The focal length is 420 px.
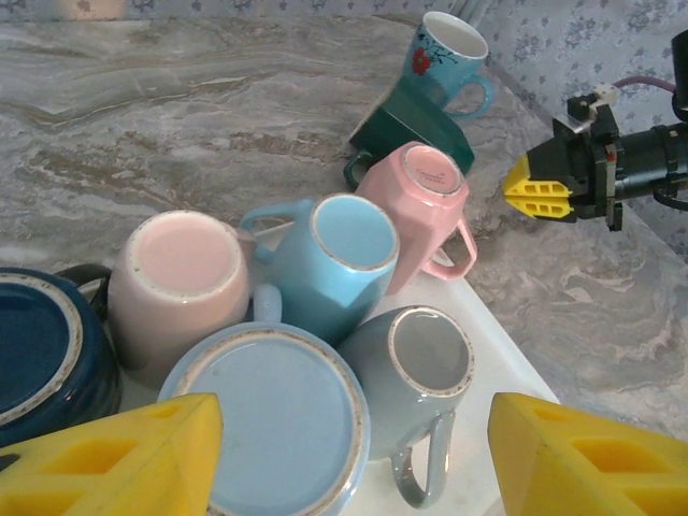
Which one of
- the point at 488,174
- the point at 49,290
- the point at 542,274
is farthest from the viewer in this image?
the point at 488,174

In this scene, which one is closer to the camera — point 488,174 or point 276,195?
point 276,195

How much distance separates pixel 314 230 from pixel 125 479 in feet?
0.622

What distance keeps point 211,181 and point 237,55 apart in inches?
7.76

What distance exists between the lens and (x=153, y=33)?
449 mm

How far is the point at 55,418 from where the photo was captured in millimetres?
174

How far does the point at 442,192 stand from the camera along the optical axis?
0.284 metres

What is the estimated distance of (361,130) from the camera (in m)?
0.407

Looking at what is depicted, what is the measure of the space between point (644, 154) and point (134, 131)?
0.435m

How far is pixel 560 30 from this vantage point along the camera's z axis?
0.658 metres

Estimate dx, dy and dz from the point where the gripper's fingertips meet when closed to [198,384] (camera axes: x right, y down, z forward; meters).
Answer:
(-0.071, 0.023, 0.100)

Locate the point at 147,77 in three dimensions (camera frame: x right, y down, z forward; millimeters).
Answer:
(-198, -178, 411)

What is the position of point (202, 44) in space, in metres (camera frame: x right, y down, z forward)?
(-0.164, -0.239, 0.468)

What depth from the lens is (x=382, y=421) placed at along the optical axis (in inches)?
8.94

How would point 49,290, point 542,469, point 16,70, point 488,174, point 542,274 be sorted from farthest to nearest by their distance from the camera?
1. point 488,174
2. point 542,274
3. point 16,70
4. point 49,290
5. point 542,469

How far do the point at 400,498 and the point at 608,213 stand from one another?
30.4 centimetres

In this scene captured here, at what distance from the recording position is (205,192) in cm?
36.1

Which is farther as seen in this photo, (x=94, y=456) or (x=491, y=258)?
(x=491, y=258)

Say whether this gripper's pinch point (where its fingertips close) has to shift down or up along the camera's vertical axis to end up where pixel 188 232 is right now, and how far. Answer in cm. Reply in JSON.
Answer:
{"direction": "up", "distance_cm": 4.8}

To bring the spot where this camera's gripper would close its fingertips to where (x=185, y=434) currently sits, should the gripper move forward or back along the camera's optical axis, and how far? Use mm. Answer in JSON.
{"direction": "back", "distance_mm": 17}

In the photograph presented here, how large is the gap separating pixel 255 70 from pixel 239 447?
419 millimetres

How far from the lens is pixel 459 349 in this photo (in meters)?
0.233

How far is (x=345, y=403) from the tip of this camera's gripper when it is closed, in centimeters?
12.5

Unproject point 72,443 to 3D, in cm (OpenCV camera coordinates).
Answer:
(-4.5, 3.0, 6.8)

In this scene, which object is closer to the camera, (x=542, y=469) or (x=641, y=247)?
(x=542, y=469)

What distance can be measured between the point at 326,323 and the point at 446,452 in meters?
0.100

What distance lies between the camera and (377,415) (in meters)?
0.227
